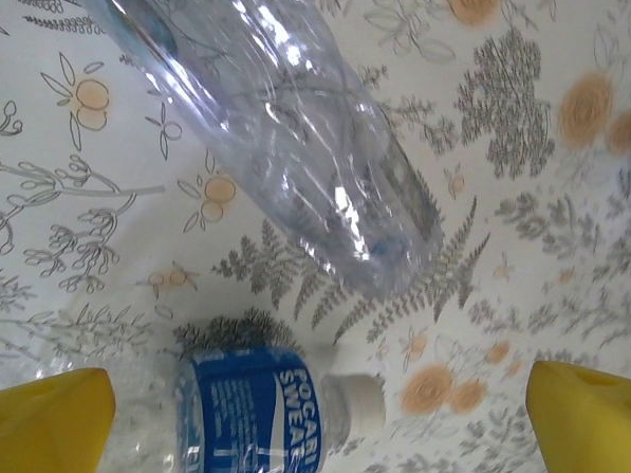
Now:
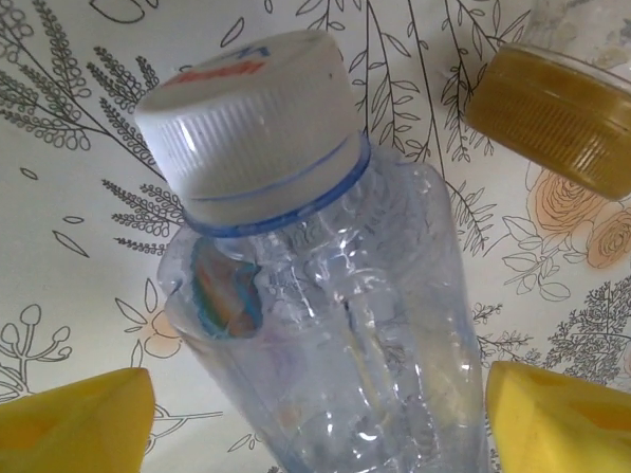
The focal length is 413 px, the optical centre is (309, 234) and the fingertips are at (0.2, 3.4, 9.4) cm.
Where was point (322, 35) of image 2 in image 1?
out of view
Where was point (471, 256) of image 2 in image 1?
[332, 17]
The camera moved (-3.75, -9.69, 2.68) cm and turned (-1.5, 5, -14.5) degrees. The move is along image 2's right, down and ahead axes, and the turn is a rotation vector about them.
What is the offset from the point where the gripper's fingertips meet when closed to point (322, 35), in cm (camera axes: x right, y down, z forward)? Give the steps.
Same point in image 1: out of view, so can't triangulate
Estimated depth ~ 8.4 cm
Right of the camera = (x - centre x) * depth / focal length = (322 - 309) * 8.4 / 413 = 0.3 cm
Down from the camera = (y - centre y) * depth / focal length = (35 - 234) * 8.4 / 413 = -4.0 cm
Offset = (right, down, depth) - fingertips = (0.3, -4.0, 8.4) - (0.2, 3.4, 9.4) = (0.1, -7.4, -1.0) cm
Is that point where the fingertips would close? no
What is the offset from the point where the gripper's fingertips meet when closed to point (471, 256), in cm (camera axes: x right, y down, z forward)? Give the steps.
Same point in image 1: (332, 17)
Lens distortion: small
Without the rotation = (332, 17) rotated by (1.5, -5, 14.5) degrees = (352, 13)
Parallax in y = 13 - 256 = -243 px
Pixels from centre = 13 - 234 = -221 px
Depth = (focal length * move down - pixels from centre * move ahead) / parallax = (413 * (-9.69) - (-221) * 2.68) / (-243) = (-4001.97 - (-592.28)) / (-243) = -3409.69 / (-243) = 14.0 cm
Right of the camera = (x - centre x) * depth / focal length = (471 - 309) * 14.0 / 413 = 5.5 cm
Down from the camera = (y - centre y) * depth / focal length = (256 - 234) * 14.0 / 413 = 0.7 cm
Offset = (right, down, depth) - fingertips = (5.5, 0.7, 14.0) - (0.2, 3.4, 9.4) = (5.3, -2.7, 4.6) cm
Is that point where the fingertips would close? no
